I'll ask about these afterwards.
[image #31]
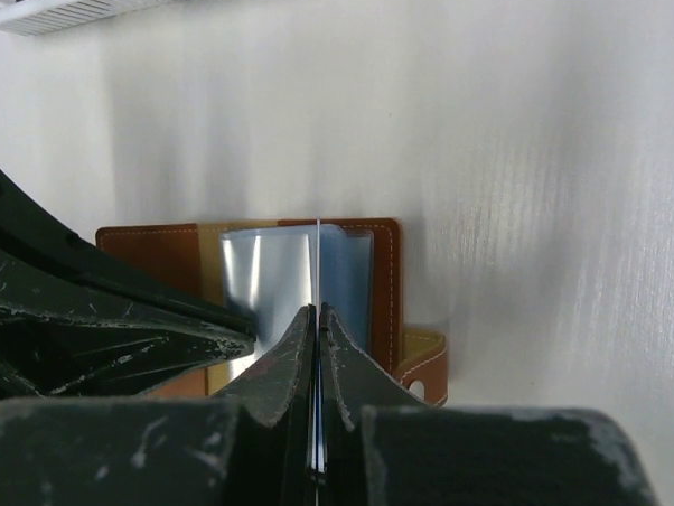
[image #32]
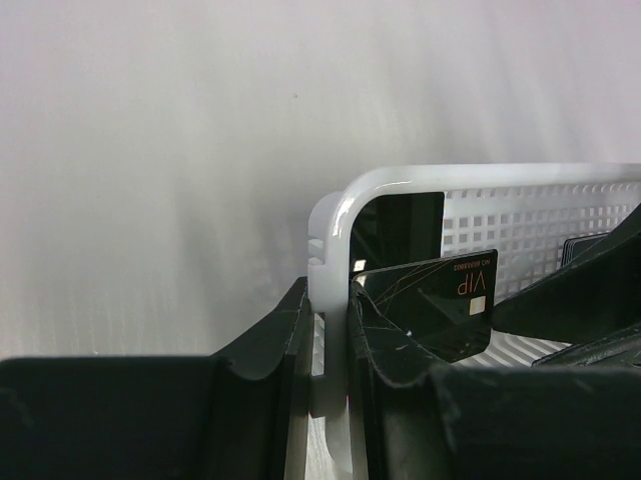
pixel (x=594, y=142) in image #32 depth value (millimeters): 319
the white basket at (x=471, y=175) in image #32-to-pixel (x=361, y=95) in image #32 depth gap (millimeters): 84
